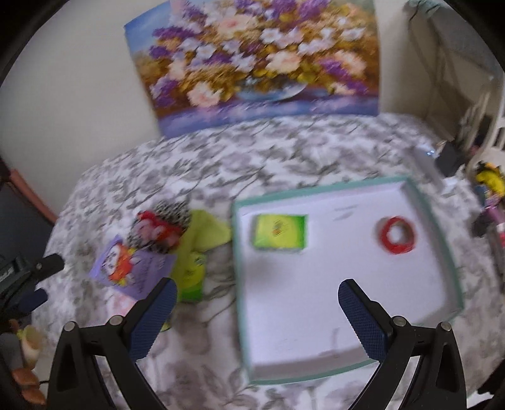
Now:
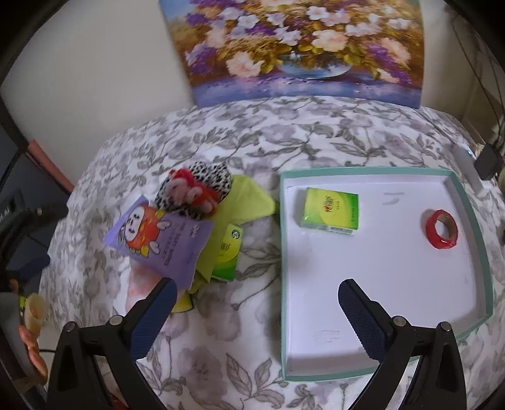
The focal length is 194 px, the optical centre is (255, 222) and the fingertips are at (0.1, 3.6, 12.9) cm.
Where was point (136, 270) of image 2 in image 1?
[118, 298]
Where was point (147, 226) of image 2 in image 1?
[123, 262]
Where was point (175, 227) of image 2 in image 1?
[145, 261]
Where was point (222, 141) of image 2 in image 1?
[186, 173]
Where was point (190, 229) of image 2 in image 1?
[157, 262]
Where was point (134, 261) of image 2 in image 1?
[116, 291]
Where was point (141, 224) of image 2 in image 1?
[118, 260]
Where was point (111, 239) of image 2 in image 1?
[95, 273]
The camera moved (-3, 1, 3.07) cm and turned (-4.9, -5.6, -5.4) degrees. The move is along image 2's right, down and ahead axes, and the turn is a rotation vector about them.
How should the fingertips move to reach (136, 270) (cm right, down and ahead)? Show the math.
Same point in image 1: (118, 298)
Lens distortion: too large to triangulate
Estimated depth ~ 15.6 cm
Right of the camera ~ -11.4 cm
Down from the camera ~ 4.6 cm
Offset = (right, down, depth) - fingertips = (-11.4, 4.6, 15.6) - (0.1, 3.6, 12.9) = (-11.5, 1.0, 2.7) cm
If I closed now, would that point be between the fingertips? no
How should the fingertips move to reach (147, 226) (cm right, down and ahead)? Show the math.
Same point in image 1: (123, 262)
Lens distortion: too large to triangulate
Estimated depth ~ 14.5 cm
Right of the camera ~ -9.1 cm
Down from the camera ~ 0.4 cm
Offset = (right, down, depth) - fingertips = (-9.1, 0.4, 14.5) - (0.1, 3.6, 12.9) = (-9.2, -3.2, 1.6) cm
If I closed now, would that point be between the fingertips? no
